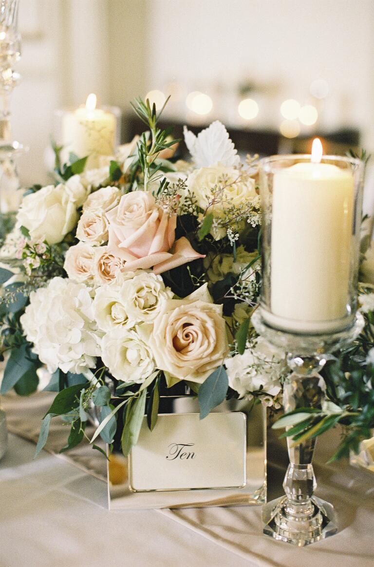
What's the distance between the cream rose located at 190,337 and the crystal candlestick base located at 299,474 (inches)? Tell me briefly.
Best guess: 6.1 in.
What's the distance between the blush pink rose located at 146,235 and the table number card located at 190,453 (inches)? Tell me briefly.
Best guess: 8.0 in.
What's the distance between the spot at pixel 321,330 and the spot at pixel 277,382 (inches)? Tell me briefly.
Best guess: 3.9 in.
What's the distance between the spot at pixel 51,201 and the spot at pixel 359,377 (inches)? Tell me briefly.
Best guess: 13.9 in.
Less than 20 in from the camera: is that where the table number card is? (Y/N)
N
Estimate the distance between the camera and the spot at pixel 277,382. I need it in inches. Tell me briefly.
About 31.0 in from the camera.
The crystal candlestick base located at 299,474 is how far from the camera (inches)? Tell me briefly.
Close to 30.9 in.
Give the depth of the cream rose located at 190,337 relative to the camera. I need it in inches. Answer in a sentence.
I'd estimate 30.3 in.
